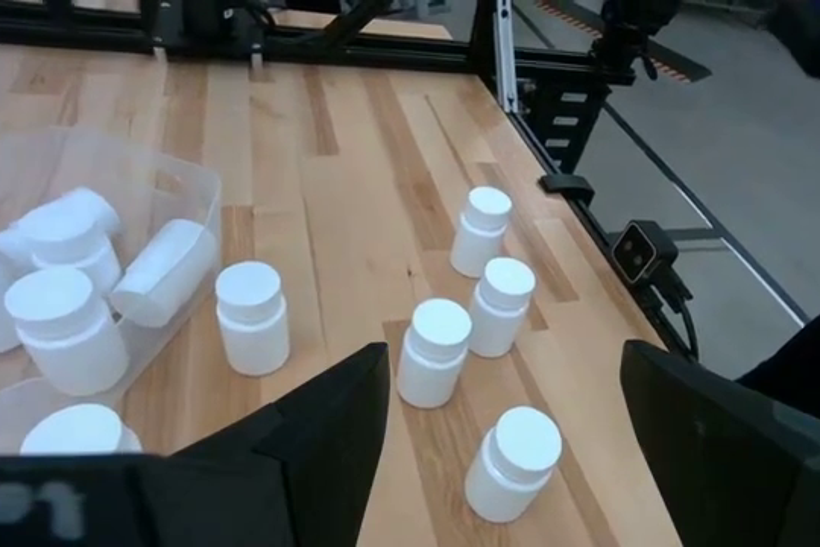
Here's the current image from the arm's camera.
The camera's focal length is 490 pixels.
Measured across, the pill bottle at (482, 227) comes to 0.04 meters.
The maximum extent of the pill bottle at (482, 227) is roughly 0.08 meters.
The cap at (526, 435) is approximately 0.03 meters in width.
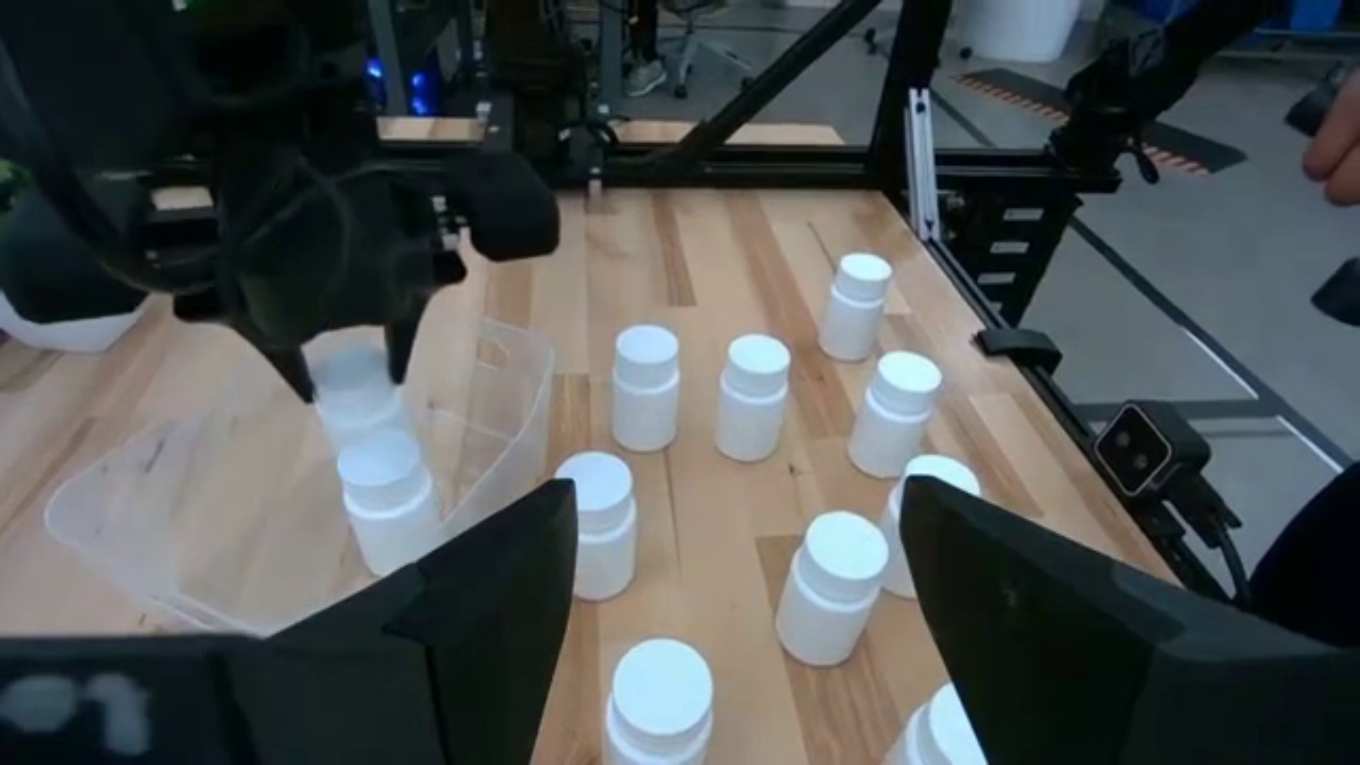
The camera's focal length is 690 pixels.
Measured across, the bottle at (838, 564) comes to 0.04 meters.
